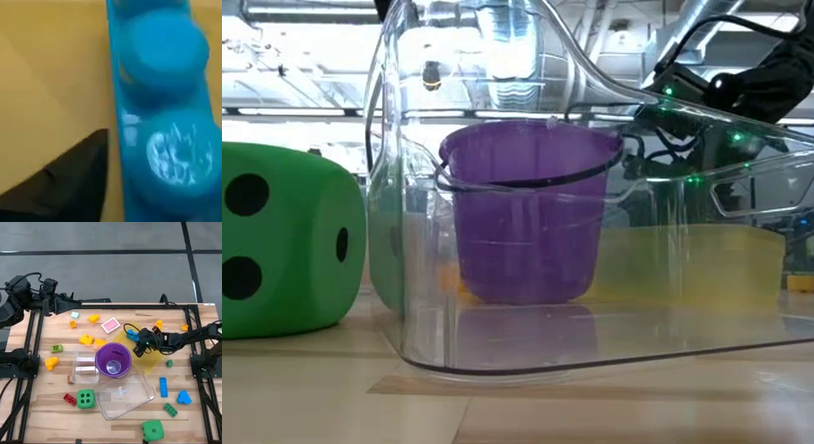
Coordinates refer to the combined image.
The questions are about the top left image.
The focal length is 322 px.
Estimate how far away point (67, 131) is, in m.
0.142
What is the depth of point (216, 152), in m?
0.074
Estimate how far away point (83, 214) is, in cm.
7.4
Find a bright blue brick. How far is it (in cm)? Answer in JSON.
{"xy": [159, 87], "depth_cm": 8.5}
